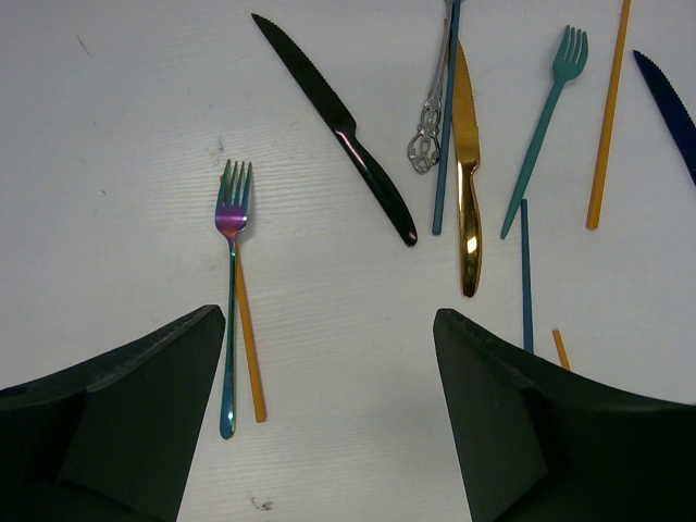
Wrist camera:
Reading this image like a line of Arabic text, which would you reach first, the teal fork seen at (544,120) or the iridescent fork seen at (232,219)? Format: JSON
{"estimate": "the teal fork"}
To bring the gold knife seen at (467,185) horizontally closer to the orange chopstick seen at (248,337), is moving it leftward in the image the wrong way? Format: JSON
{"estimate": "no"}
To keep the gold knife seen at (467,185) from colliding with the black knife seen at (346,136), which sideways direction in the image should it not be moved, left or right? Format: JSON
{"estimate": "left"}
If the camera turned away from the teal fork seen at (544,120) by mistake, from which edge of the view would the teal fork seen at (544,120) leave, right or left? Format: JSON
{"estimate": "right"}
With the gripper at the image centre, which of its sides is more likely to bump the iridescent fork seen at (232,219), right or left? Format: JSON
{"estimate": "left"}
